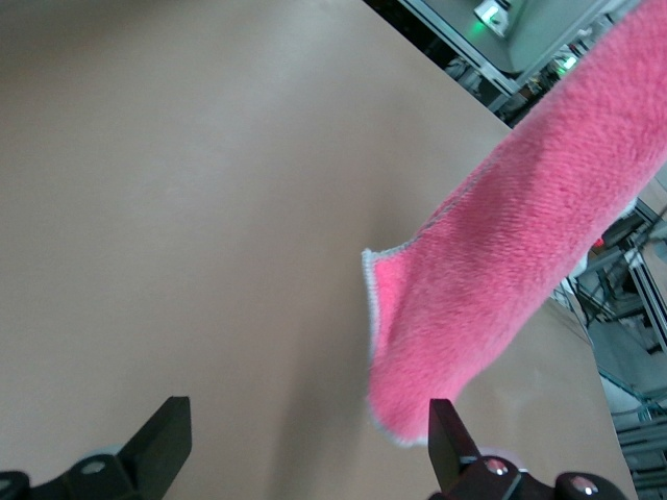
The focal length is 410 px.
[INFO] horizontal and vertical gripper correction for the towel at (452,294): Right by 90 millimeters, then up by 25 millimeters.
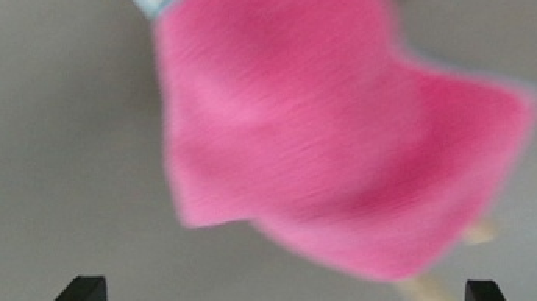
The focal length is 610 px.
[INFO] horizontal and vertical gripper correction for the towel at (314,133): Right by 5 millimeters, then up by 25 millimeters.
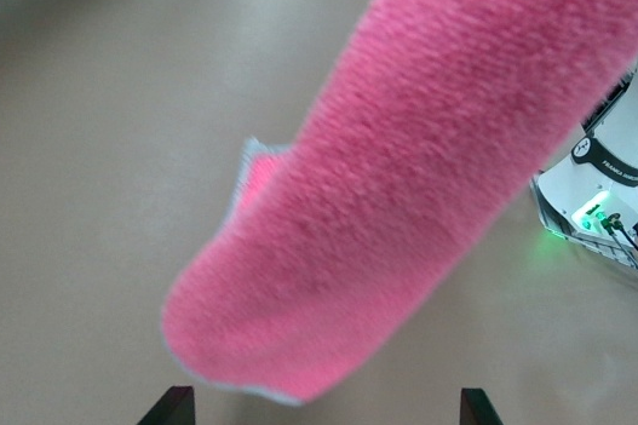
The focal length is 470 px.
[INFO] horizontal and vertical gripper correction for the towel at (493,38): Right by 56 millimeters, then up by 125 millimeters.
